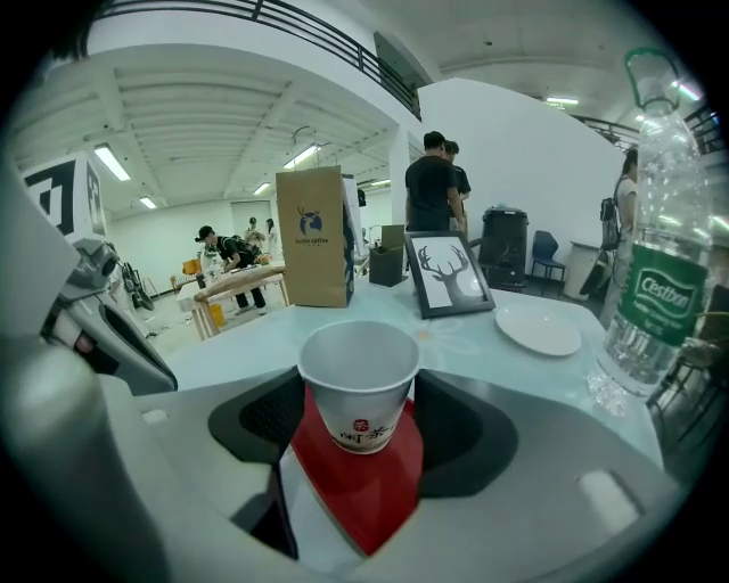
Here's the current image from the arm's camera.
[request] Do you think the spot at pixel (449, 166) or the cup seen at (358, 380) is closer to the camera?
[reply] That's the cup seen at (358, 380).
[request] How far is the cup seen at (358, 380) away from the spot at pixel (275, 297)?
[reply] Estimated: 318.7 centimeters.
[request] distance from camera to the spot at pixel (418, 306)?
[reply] 33.8 centimeters from the camera.
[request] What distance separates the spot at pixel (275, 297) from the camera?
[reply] About 289.1 centimeters from the camera.
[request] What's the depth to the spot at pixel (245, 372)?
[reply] I'd say 19.0 centimeters.
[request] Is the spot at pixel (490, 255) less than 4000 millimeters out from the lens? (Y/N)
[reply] Y
